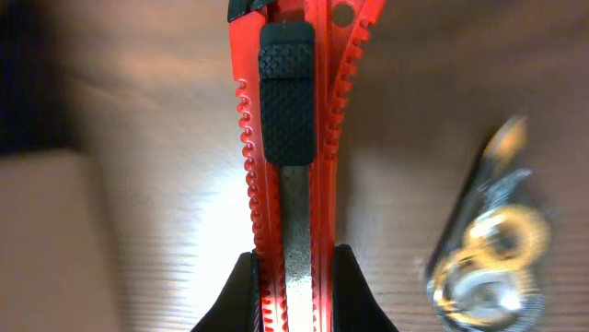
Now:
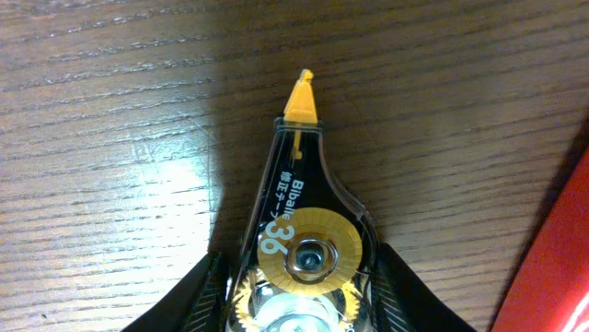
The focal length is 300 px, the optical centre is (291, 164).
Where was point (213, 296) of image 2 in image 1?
on the gripper
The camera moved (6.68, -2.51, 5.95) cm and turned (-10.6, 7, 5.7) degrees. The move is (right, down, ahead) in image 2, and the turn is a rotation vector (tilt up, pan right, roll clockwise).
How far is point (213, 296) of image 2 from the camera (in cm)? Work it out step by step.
In image 1: it moves with the camera, so can't triangulate
Depth ≈ 7.7 cm
